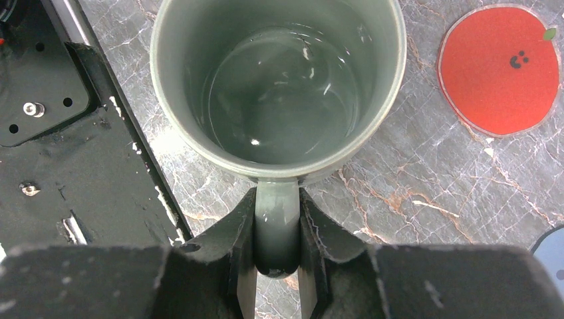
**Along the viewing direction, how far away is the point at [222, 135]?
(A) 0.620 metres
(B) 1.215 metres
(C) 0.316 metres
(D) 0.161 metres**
(D) 0.161 metres

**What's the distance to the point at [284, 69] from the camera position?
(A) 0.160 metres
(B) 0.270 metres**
(A) 0.160 metres

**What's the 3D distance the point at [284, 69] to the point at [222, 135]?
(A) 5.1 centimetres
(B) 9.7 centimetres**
(A) 5.1 centimetres

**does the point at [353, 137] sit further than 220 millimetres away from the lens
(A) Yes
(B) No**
(B) No

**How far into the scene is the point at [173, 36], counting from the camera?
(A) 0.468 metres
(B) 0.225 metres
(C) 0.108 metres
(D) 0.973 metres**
(C) 0.108 metres

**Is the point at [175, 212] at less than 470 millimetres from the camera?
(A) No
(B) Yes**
(B) Yes

